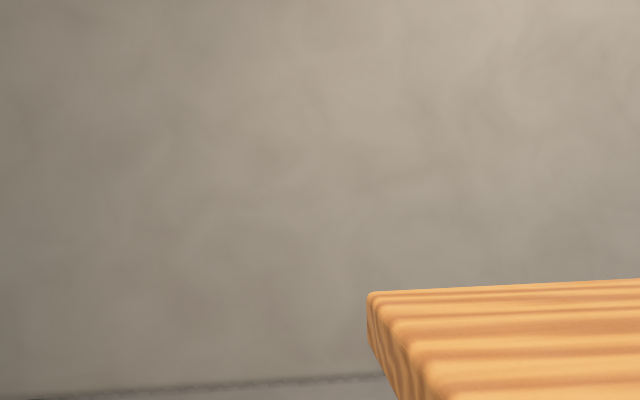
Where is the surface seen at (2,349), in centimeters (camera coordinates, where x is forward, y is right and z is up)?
(172.6, -134.9, -63.5)

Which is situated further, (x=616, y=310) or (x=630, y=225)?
(x=630, y=225)

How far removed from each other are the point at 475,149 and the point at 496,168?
133mm

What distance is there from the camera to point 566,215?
6.265ft

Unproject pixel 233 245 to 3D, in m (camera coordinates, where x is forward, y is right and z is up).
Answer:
(1.791, -0.381, -0.201)

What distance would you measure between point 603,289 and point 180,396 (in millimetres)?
1783

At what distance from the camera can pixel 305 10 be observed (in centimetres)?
179.1

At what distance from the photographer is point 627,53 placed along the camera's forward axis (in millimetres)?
1914

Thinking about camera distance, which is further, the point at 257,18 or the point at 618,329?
the point at 257,18

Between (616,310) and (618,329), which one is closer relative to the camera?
(618,329)

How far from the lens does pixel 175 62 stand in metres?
1.75

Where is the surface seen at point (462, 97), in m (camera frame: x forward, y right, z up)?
(1.857, 0.651, 0.468)

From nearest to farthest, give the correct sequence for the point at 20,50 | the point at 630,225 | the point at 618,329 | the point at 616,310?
the point at 618,329 < the point at 616,310 < the point at 20,50 < the point at 630,225

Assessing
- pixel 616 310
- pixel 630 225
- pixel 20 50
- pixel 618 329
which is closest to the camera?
pixel 618 329

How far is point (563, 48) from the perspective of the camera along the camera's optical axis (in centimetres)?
188.9

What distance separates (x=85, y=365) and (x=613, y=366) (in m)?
2.04

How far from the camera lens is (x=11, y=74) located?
1.70m

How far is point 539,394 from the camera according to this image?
0.579 ft

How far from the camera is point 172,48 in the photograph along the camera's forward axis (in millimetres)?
1751

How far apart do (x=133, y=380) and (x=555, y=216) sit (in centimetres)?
204.9

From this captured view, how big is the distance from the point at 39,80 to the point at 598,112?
8.202 feet

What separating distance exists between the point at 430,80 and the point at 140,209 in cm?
140.7

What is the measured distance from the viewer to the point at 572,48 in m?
1.89
